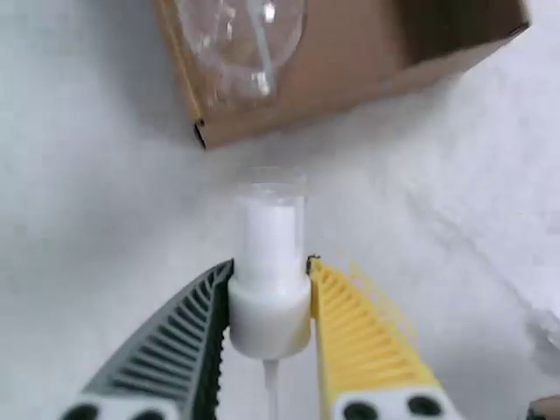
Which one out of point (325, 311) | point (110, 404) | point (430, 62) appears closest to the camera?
point (110, 404)

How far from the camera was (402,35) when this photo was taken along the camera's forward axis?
209 millimetres

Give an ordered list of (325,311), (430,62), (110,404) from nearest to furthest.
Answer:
(110,404) → (325,311) → (430,62)

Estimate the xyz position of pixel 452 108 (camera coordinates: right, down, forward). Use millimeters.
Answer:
(91, -55, 210)

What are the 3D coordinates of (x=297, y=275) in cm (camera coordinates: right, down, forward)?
(0.4, 1.8, 11.3)

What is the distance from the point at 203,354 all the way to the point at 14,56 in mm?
212

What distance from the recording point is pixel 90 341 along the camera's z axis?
201 mm

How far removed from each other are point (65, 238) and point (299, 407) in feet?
0.49

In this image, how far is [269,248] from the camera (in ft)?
0.36

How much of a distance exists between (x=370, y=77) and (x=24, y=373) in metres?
0.23

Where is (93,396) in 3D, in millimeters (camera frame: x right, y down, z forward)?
(-37, 36, 78)

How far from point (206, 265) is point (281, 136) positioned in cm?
8.0

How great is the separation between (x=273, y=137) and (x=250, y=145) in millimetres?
13

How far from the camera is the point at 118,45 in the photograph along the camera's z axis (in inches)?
8.50

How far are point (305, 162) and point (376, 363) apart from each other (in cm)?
13.9

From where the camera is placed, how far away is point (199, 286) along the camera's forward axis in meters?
0.12

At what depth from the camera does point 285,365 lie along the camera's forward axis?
0.21 meters

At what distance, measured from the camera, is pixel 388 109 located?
0.21 m

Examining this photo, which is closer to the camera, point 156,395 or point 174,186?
point 156,395

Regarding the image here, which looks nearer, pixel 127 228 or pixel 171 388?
pixel 171 388

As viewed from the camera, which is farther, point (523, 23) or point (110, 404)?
point (523, 23)

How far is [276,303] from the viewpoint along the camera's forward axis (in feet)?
0.35

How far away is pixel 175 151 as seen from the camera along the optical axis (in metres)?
0.21
